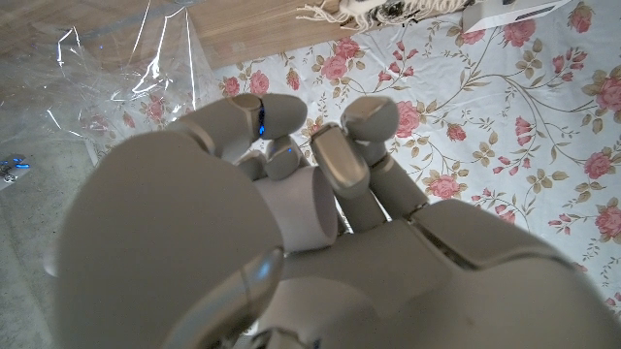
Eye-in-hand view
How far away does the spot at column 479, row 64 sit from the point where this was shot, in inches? Around 18.0 in.
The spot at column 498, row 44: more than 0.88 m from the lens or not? Nope.
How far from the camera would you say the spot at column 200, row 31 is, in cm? Around 39.0 cm.
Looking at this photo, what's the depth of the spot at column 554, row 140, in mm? Around 448 mm.
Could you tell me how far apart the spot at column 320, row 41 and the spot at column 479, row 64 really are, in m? Around 0.345 m.
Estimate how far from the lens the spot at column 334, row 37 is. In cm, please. Around 49.7 cm.
